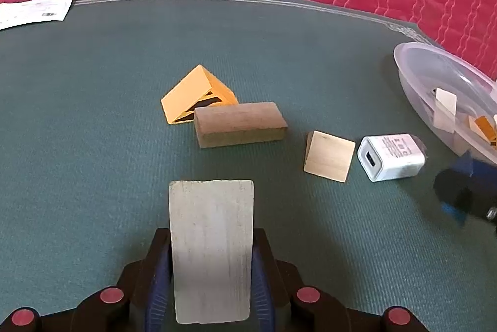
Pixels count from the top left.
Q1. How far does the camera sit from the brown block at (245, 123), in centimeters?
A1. 19.7

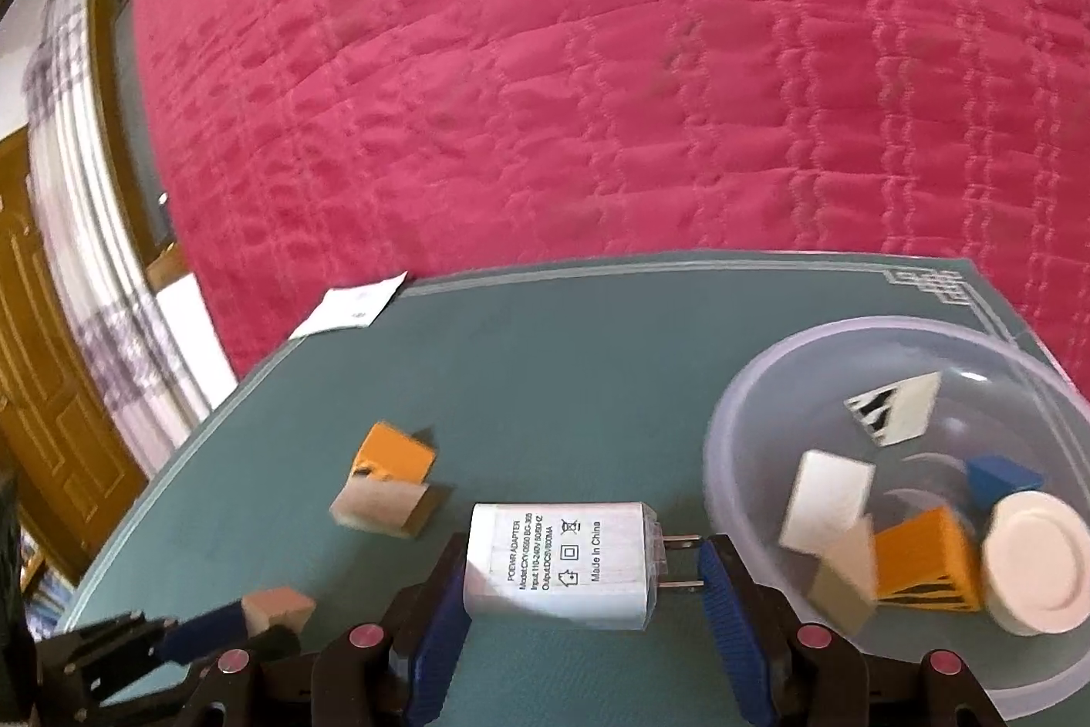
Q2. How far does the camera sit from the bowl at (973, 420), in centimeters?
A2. 20.0

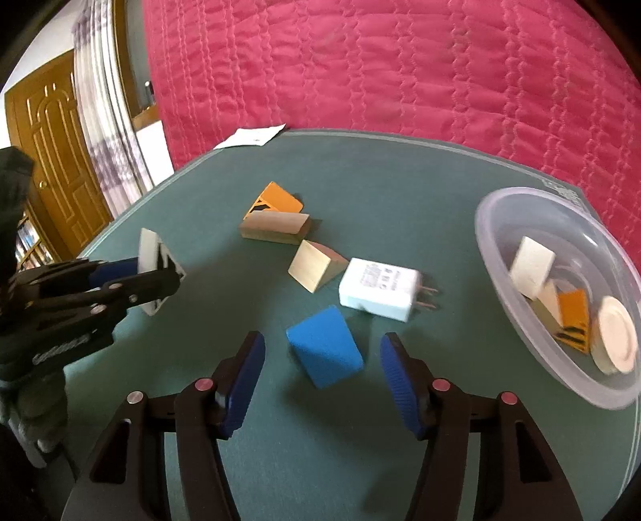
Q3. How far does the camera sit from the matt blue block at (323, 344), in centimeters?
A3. 12.1

